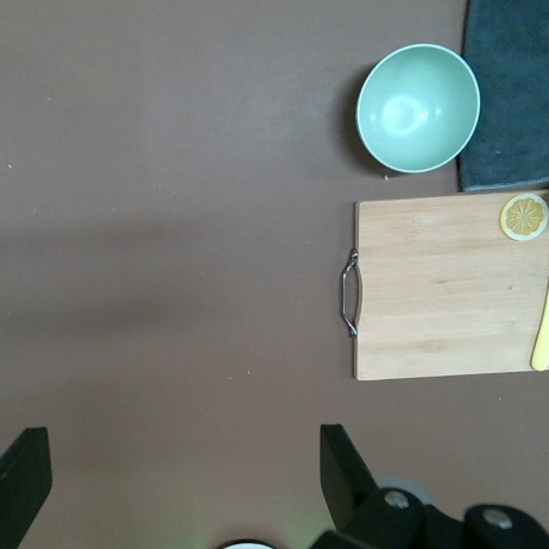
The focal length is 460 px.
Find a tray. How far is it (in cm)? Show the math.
Position in the image: (453, 290)
Opposite edges: (469, 194), (477, 372)
Size in the image = √((477 - 469)² + (372 - 194)²) = 178 px
Actual size ≈ 23.5 cm
Depth = focal length × actual size / size in the image = 460 × 23.5 / 178 = 60.7 cm
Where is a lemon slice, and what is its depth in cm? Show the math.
Position in the image: (524, 216)
Opposite edges: (506, 234), (542, 198)
Size in the image = √((542 - 506)² + (234 - 198)²) = 51 px
Actual size ≈ 5.9 cm
Depth = focal length × actual size / size in the image = 460 × 5.9 / 51 = 53.2 cm
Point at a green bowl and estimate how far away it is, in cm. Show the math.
Position in the image: (418, 106)
Opposite edges: (418, 44), (418, 171)
Size in the image = 171 - 44 = 127 px
Actual size ≈ 13.4 cm
Depth = focal length × actual size / size in the image = 460 × 13.4 / 127 = 48.5 cm
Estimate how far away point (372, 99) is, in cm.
52.3
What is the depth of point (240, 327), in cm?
60.2
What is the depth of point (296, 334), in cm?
60.3
